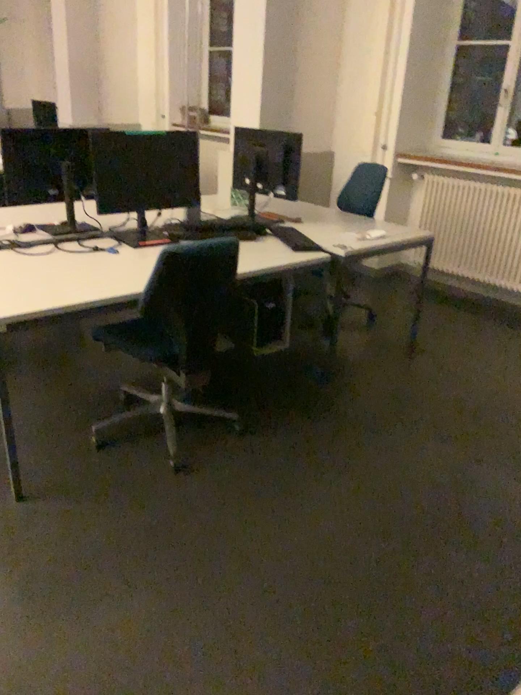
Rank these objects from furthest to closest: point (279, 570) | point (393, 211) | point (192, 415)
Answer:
point (393, 211) > point (192, 415) > point (279, 570)

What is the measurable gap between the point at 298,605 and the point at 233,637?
0.23 meters

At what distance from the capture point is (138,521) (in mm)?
2086

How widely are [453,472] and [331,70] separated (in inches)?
138

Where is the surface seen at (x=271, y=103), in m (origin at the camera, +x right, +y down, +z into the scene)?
(0.09, -1.80, 4.39)

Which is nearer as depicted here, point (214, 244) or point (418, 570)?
point (418, 570)

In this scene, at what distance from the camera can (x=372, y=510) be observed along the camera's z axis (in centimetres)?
221

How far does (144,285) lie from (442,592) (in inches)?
58.7

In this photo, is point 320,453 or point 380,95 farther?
point 380,95

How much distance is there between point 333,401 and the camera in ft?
9.80

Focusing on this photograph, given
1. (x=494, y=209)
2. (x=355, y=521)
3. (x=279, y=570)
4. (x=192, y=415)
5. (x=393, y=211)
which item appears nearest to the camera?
(x=279, y=570)

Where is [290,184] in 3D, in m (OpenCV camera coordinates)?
(0.18, -0.91, 3.37)

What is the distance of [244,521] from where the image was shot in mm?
2119

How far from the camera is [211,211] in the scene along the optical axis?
139 inches

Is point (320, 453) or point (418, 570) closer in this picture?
point (418, 570)

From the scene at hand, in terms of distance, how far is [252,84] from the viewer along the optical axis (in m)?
4.40

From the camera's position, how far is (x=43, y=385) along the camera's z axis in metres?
2.96

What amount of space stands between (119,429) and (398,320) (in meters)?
2.25

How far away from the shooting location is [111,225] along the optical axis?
308 cm

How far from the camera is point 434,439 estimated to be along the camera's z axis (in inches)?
106

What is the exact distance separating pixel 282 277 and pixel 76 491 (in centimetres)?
148

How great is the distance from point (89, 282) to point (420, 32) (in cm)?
355

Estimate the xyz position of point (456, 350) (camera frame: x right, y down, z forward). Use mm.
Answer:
(1249, 66, 3664)
